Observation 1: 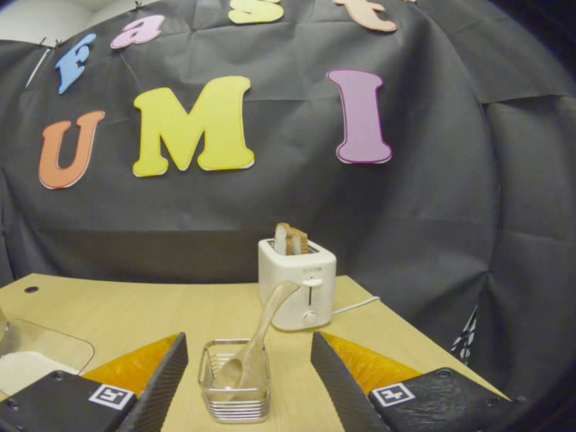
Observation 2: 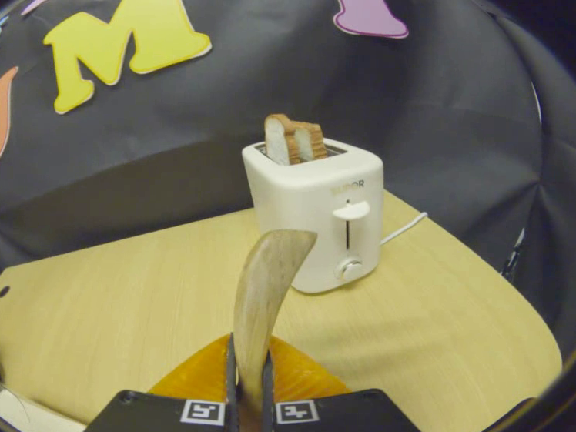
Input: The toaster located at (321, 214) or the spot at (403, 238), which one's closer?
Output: the toaster located at (321, 214)
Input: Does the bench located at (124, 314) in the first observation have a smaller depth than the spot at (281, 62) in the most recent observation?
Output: no
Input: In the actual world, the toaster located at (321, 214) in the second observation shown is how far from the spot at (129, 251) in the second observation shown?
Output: 410 mm
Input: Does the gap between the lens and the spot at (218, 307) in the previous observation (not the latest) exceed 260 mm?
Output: yes
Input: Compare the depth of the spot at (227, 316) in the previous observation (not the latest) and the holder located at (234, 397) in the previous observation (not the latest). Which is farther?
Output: the spot at (227, 316) in the previous observation (not the latest)
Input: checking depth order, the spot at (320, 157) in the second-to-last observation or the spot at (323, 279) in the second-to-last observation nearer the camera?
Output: the spot at (323, 279) in the second-to-last observation
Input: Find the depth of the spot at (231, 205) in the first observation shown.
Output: 636 mm
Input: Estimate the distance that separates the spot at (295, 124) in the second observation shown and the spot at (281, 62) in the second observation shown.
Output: 163 mm
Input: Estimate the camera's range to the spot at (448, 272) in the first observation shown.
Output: 638 mm
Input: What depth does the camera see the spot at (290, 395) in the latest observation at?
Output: 73 mm
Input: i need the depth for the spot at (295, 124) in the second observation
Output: 302 mm
